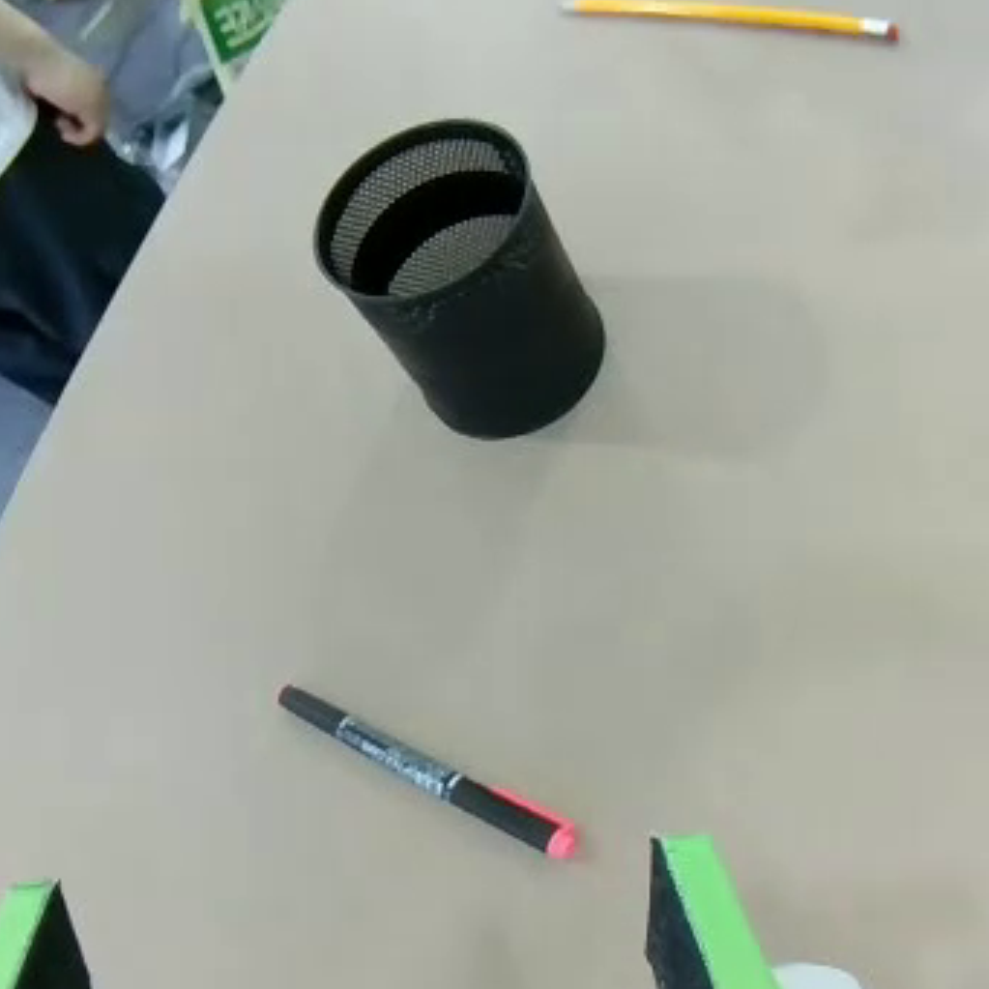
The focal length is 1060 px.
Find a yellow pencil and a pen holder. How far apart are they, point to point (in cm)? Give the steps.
Yellow pencil: pixel (801, 21), depth ≈ 42.2 cm
Pen holder: pixel (436, 233), depth ≈ 41.5 cm
Gap in the image plane ≈ 22.2 cm
Depth gap = 42.2 - 41.5 = 0.7 cm
Distance = sqrt(gap in the image plane^2 + depth gap^2) = sqrt(22.2^2 + 0.7^2) = 22.2 cm
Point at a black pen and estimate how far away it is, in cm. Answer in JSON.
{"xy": [500, 807], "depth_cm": 36.2}
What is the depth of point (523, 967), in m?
0.346
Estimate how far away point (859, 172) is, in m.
0.389
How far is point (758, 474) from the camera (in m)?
0.370
